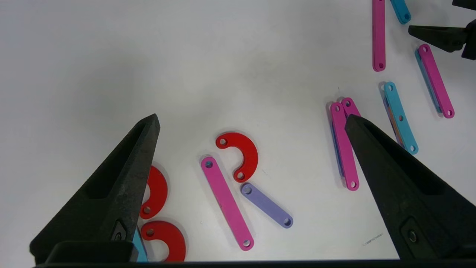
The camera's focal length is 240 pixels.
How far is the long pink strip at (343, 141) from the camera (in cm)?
34.4
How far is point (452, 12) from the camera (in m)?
0.422
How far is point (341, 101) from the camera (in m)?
0.361
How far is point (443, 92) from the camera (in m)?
0.392
